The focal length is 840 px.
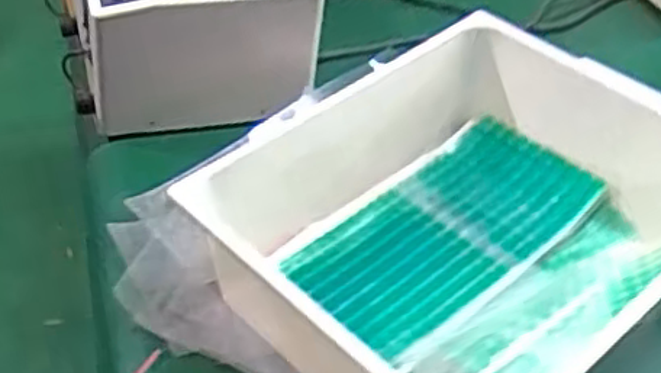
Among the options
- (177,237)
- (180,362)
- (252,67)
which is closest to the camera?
(180,362)

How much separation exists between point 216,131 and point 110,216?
0.17 m

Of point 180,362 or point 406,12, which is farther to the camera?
point 406,12

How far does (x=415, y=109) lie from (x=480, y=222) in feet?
0.36

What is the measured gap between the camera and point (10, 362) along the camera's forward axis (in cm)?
156.5

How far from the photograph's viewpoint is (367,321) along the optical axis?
2.123ft

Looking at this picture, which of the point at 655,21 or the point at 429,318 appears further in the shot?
the point at 655,21

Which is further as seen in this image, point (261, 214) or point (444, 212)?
point (444, 212)

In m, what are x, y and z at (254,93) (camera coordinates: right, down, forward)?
(-0.073, -0.089, 0.806)

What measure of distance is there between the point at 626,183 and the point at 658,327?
0.13m

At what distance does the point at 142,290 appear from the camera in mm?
639

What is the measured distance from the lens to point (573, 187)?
2.451ft

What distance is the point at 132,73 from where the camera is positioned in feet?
2.50

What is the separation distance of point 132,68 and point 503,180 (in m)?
0.35

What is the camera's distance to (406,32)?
3.094 feet

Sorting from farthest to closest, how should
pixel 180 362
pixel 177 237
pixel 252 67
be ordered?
pixel 252 67, pixel 177 237, pixel 180 362

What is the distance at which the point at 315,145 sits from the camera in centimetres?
67.9

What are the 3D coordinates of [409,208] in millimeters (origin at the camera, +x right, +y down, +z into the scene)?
(66, 19, 727)

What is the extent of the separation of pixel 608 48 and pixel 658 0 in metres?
0.08

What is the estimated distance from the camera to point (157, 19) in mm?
724

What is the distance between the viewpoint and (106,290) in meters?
0.64

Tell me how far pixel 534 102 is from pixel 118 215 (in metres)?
0.38

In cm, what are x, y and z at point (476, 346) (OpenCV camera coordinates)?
(10.4, 11.6, 62.6)
